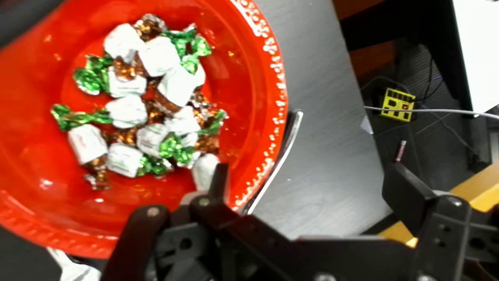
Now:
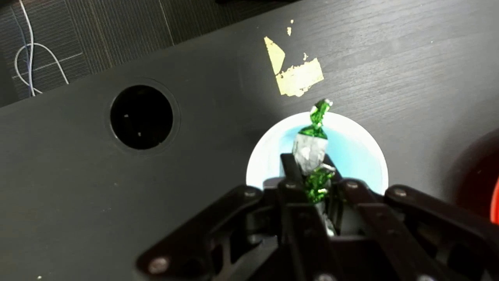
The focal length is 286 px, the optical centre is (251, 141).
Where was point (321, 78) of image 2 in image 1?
out of view
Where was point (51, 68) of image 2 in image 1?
out of view
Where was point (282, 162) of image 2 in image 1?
moved
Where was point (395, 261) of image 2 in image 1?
on the gripper
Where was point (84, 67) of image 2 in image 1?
out of view
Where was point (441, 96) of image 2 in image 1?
out of view
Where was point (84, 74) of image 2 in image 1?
out of view
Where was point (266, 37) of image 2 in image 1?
out of view
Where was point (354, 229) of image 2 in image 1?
on the gripper
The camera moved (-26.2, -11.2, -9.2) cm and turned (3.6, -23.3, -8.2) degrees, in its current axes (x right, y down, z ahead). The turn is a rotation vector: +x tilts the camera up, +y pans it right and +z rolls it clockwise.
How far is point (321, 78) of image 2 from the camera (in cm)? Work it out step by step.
In image 1: out of view, so can't triangulate
Depth: about 31.1 cm
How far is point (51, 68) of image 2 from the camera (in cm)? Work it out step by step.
In image 1: out of view, so can't triangulate
Depth: about 110.4 cm
